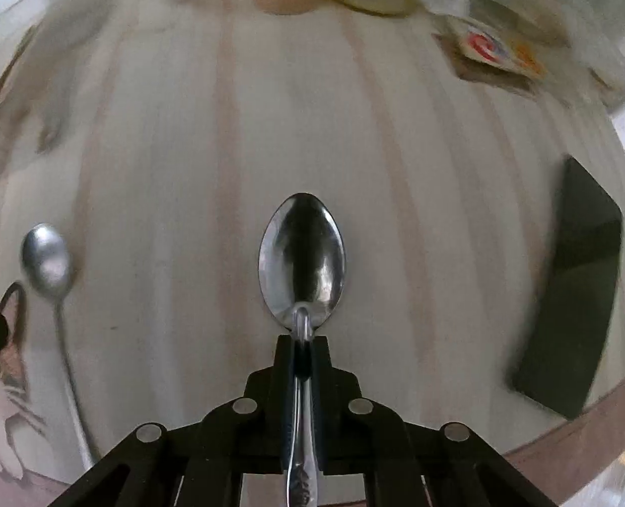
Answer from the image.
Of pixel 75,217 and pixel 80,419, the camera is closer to pixel 80,419.
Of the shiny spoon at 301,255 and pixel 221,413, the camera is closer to pixel 221,413.
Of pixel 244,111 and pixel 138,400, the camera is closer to pixel 138,400.
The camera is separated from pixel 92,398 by 118 millimeters.
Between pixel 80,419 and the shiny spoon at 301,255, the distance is 151 millimeters.
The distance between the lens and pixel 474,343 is 134 millimeters.
